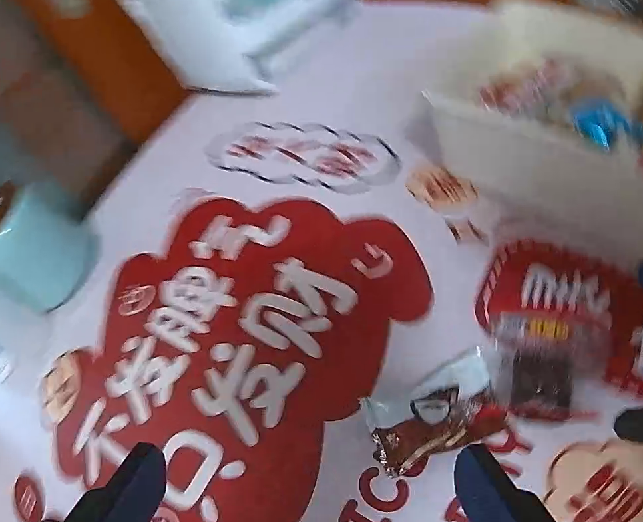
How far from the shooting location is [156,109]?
21.72 inches

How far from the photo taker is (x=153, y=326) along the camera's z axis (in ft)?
1.098

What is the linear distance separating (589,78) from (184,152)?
1.491 ft

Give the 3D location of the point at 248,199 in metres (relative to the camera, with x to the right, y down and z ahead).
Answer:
(-0.069, -0.060, 0.388)

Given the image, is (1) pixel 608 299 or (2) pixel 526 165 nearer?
(1) pixel 608 299

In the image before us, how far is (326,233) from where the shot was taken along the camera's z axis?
1.098ft

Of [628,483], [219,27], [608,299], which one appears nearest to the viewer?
[628,483]

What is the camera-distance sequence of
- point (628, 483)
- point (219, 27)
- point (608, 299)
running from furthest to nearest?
1. point (219, 27)
2. point (608, 299)
3. point (628, 483)

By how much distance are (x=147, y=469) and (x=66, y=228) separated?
1.278 feet

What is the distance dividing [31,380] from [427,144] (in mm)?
474

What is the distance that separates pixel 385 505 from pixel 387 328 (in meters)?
0.116

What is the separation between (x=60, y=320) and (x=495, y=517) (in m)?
0.455

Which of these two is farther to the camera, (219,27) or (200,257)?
(219,27)

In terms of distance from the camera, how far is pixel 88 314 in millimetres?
373

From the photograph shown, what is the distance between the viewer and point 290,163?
15.76 inches

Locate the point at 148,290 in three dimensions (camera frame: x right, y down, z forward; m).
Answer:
(-0.163, 0.023, 0.362)

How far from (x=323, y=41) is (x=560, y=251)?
0.434 metres

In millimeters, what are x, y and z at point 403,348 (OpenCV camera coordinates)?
(54, 56, 260)

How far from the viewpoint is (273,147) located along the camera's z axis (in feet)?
1.396

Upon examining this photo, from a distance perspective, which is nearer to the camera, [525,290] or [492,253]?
[525,290]

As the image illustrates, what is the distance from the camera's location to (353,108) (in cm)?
43.0

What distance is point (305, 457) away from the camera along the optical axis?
235 mm

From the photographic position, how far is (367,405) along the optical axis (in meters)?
0.245
